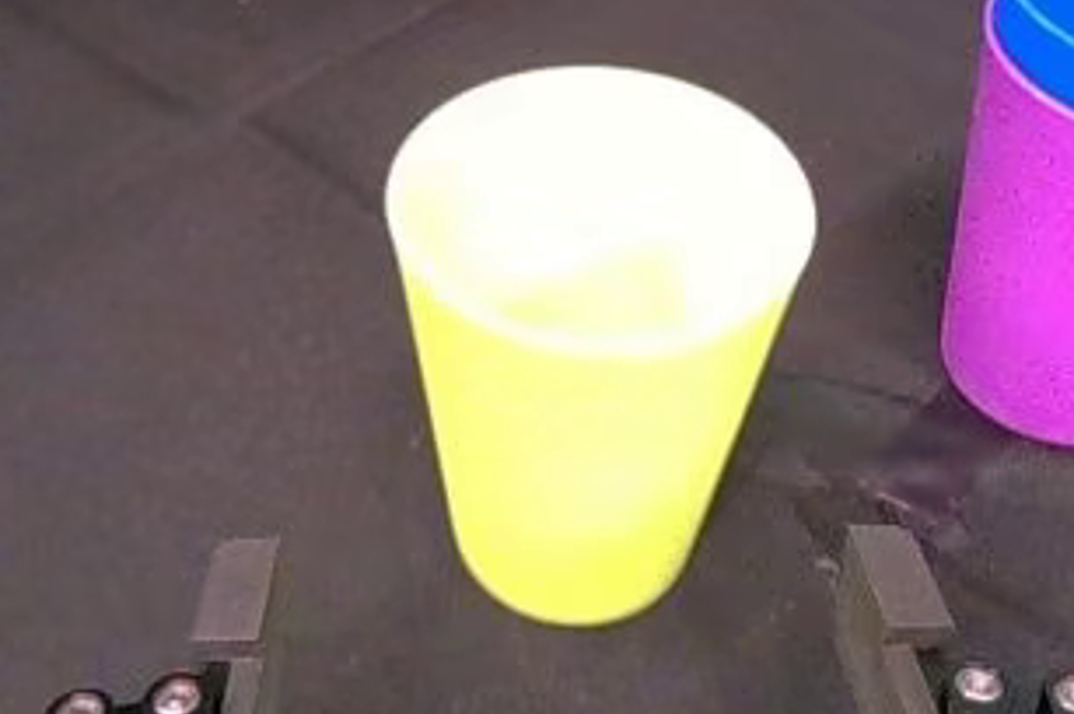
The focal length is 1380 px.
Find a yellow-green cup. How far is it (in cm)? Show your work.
Location: (606, 229)
Endpoints: (462, 559), (653, 74)
Apparent span = √((653 − 462)² + (559 − 74)²) = 521 px
Actual span ≈ 9.2 cm
Depth = focal length × actual span ÷ apparent span = 1380 × 9.2 ÷ 521 = 24.4 cm
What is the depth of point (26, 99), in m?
0.358
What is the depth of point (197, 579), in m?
0.247
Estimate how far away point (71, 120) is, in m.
0.351
